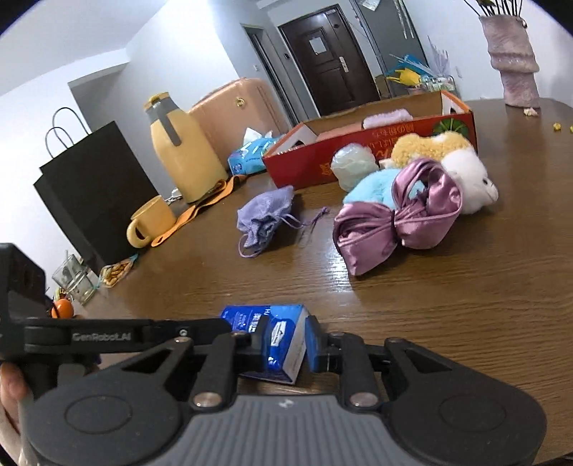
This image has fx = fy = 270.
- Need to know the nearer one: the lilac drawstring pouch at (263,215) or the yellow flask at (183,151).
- The lilac drawstring pouch is closer to the camera.
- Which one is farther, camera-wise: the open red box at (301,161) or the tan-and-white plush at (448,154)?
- The open red box lies farther out.
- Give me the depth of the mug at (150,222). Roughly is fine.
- The mug at (150,222) sits about 55 cm away.
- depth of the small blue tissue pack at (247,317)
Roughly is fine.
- Approximately 17 cm.
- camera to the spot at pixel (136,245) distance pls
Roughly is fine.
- About 53 cm from the camera.
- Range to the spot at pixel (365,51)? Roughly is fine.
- Around 334 cm.
